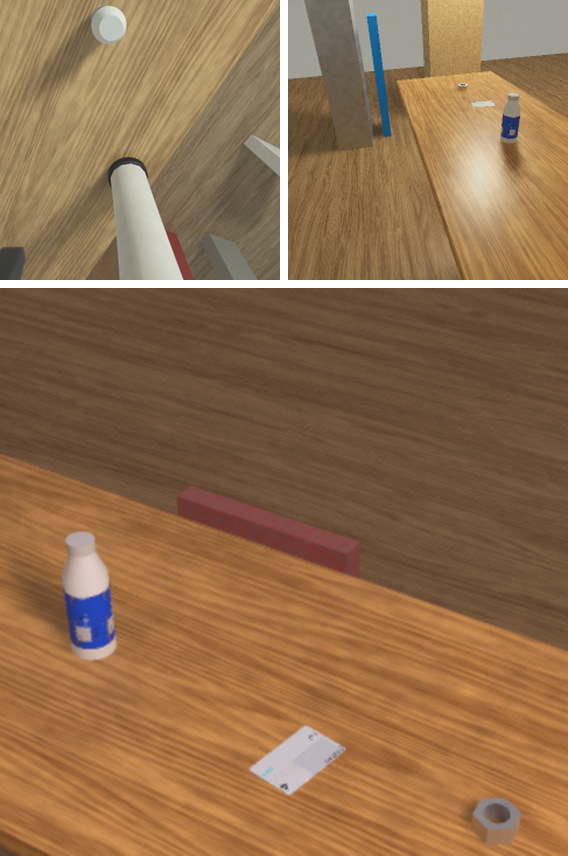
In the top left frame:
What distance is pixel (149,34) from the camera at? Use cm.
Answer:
48.0
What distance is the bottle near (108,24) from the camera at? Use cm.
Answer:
32.9
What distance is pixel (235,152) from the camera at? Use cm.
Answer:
182.2
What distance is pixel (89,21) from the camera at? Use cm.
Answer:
45.1
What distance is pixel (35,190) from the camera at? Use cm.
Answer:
58.8
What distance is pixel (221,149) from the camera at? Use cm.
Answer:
179.3
